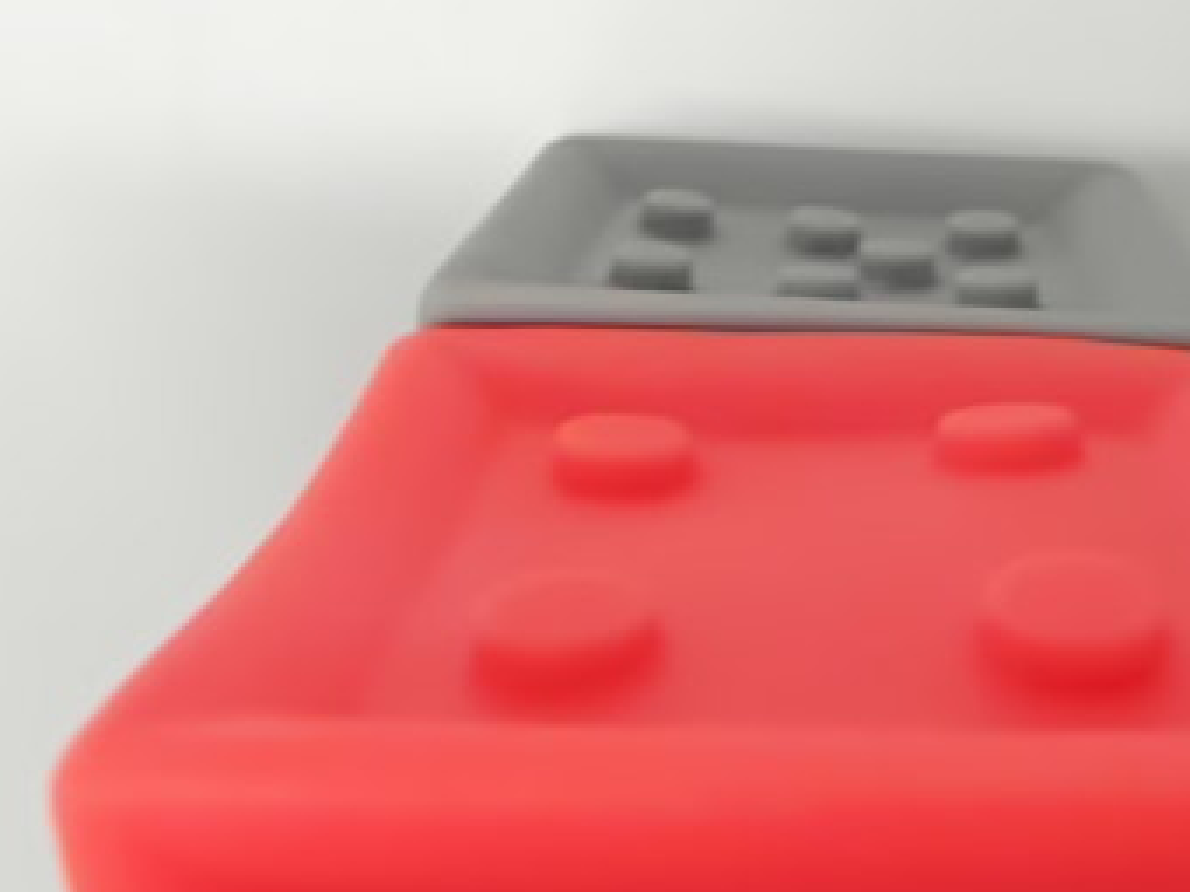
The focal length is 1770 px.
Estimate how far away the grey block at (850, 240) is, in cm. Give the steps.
Physical span ≈ 5.2 cm
Endpoints: (476, 229), (1183, 251)
Apparent span = sqrt((1183 - 476)^2 + (251 - 229)^2) = 707 px
Distance = focal length * physical span / apparent span = 1770 * 5.2 / 707 = 13.0 cm
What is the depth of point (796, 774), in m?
0.066
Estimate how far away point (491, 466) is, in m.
0.092
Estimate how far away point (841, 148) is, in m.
0.161
